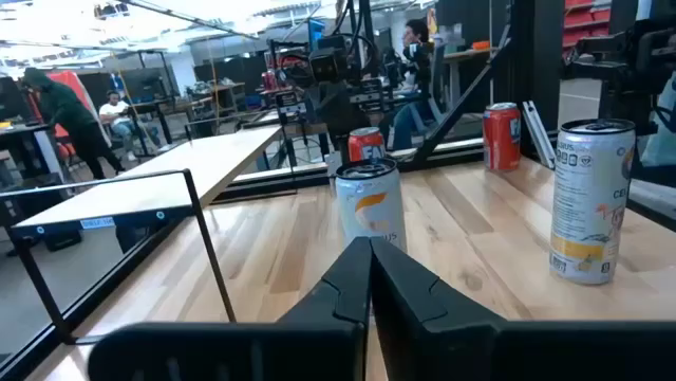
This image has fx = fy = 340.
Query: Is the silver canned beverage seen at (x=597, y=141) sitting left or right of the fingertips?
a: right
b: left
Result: a
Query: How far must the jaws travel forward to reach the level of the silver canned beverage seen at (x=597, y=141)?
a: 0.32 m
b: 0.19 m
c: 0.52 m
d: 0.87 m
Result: b
